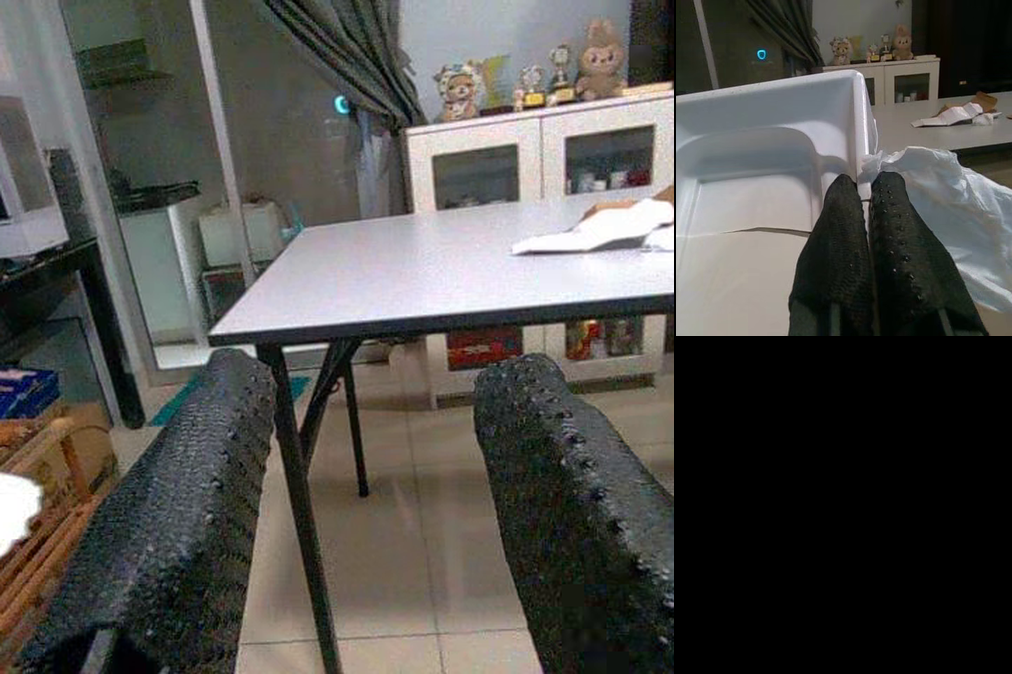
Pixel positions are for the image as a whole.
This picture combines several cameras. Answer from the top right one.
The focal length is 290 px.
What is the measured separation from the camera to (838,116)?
4.77 inches

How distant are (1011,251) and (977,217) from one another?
16 millimetres

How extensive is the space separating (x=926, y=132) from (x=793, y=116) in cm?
70.9

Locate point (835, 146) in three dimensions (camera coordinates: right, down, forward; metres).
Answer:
(-0.003, -0.009, 0.119)

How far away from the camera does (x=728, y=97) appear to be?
0.116m

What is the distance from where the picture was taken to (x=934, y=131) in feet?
2.604

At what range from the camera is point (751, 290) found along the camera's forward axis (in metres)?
0.108

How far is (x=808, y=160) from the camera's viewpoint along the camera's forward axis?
0.428 feet

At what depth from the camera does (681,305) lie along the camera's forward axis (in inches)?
4.31

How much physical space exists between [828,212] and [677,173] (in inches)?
3.62

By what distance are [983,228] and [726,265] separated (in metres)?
0.100

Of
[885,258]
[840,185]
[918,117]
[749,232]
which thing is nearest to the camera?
[885,258]

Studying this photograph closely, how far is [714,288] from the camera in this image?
0.111 metres

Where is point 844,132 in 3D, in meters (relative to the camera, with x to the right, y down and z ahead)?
(0.000, -0.015, 0.120)

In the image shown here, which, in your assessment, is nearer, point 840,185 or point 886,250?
point 886,250

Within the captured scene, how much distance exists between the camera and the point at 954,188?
0.099 metres

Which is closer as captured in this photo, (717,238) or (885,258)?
(885,258)

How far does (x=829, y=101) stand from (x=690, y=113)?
6.0 centimetres

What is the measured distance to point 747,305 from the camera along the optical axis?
0.105m

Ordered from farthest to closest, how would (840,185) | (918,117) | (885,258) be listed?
(918,117), (840,185), (885,258)

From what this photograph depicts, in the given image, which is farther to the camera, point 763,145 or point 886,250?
point 763,145

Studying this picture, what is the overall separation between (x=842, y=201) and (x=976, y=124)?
849 millimetres

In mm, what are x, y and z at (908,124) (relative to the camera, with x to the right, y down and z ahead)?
(200, -133, 884)
